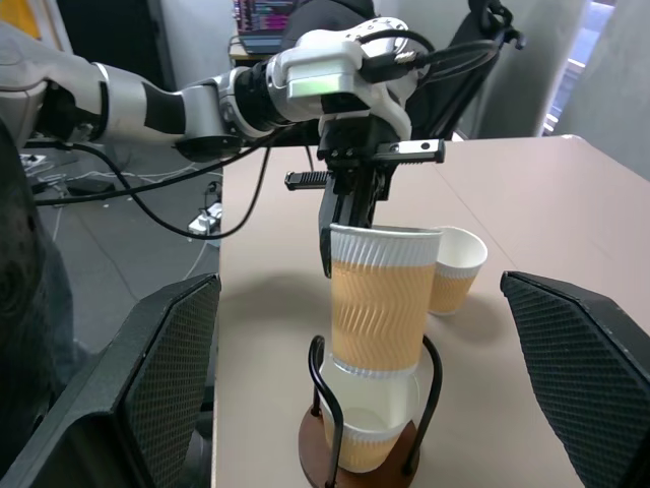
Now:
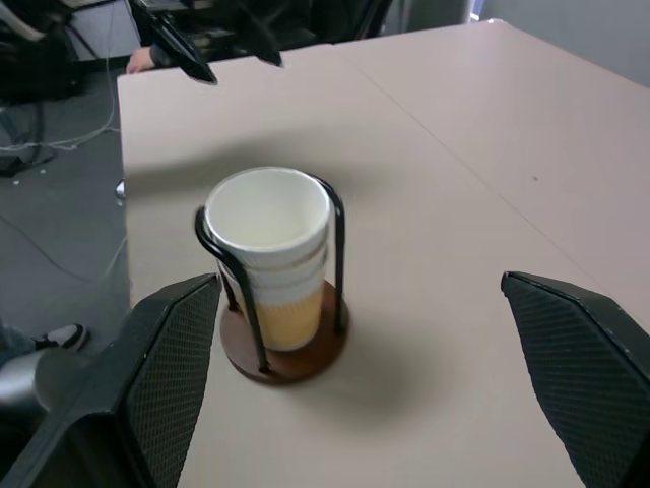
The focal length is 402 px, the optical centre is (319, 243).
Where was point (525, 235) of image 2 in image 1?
hidden
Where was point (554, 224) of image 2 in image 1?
hidden
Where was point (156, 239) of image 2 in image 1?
[245, 316]
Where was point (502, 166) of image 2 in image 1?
hidden
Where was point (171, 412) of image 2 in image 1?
on the gripper
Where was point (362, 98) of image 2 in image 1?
[439, 202]
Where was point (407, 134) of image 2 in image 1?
hidden
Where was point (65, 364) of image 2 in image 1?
hidden
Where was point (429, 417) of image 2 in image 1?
out of view
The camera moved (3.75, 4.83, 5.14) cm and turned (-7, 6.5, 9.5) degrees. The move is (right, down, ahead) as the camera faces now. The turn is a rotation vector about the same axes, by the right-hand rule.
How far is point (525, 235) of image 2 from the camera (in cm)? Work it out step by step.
Same point in image 1: hidden, so can't triangulate
Depth by eye ≈ 39.0 cm
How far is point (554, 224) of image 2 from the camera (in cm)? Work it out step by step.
Same point in image 1: hidden, so can't triangulate
Depth by eye ≈ 40.1 cm
